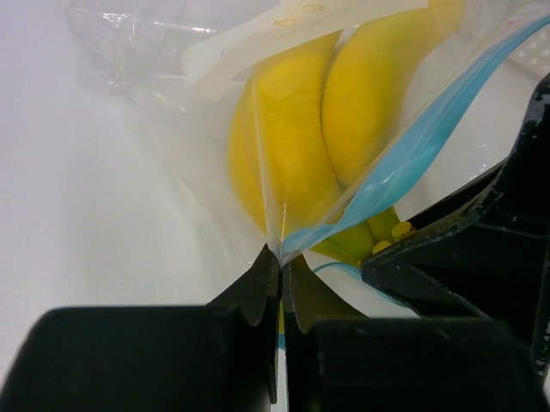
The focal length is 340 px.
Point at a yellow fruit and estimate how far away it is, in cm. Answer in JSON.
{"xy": [375, 66], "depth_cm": 16.1}
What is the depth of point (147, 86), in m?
0.260
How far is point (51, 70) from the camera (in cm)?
25.8
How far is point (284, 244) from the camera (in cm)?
13.6
